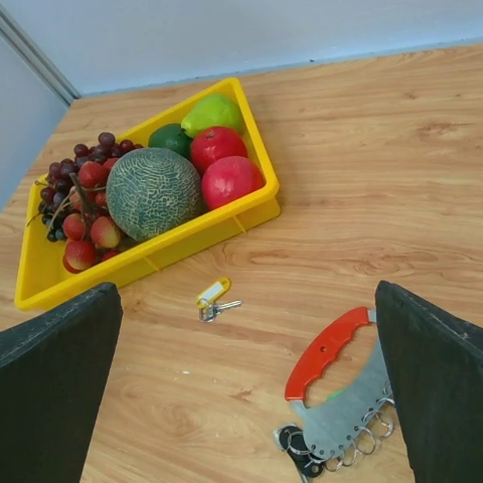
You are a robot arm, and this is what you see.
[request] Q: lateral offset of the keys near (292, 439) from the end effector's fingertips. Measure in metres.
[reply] right 0.045 metres
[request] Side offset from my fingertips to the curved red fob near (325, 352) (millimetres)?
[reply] right 80 millimetres
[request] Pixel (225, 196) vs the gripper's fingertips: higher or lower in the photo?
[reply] higher
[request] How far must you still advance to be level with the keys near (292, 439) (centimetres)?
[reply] ~2.8 centimetres
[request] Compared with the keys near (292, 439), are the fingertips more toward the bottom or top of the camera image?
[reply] top
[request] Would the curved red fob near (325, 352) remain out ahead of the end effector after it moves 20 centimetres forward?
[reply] no
